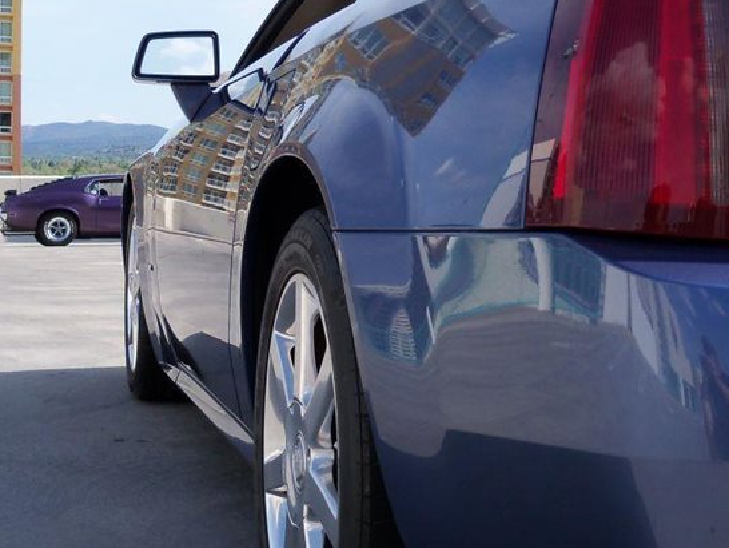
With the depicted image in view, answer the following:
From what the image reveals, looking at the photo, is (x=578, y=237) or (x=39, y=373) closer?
(x=578, y=237)

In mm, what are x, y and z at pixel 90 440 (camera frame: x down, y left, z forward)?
(566, 934, 4819)

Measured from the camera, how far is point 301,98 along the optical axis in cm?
259

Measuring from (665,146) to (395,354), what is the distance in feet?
1.65

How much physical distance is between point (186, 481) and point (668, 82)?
2767 millimetres

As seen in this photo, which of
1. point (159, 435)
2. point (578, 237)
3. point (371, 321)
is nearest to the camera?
point (578, 237)

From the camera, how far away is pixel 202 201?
3453 millimetres

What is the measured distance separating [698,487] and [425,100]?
0.71 m

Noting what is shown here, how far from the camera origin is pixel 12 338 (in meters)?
7.90

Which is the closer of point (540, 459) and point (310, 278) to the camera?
point (540, 459)

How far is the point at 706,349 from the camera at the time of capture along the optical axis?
61.5 inches

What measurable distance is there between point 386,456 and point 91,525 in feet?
6.04

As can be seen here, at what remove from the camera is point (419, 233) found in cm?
193

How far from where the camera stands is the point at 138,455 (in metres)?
4.57

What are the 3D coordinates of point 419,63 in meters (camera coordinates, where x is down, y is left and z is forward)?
(-0.31, -0.08, 2.06)

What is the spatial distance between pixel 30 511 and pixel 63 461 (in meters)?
0.67

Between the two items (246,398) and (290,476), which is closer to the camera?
(290,476)

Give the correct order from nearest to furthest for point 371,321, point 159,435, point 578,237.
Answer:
point 578,237 < point 371,321 < point 159,435

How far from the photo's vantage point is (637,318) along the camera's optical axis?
159cm

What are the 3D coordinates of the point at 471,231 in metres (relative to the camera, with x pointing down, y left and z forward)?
(-0.05, -0.14, 1.82)

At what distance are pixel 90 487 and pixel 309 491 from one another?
186 centimetres

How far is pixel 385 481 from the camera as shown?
2.02 m

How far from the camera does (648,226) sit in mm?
1654
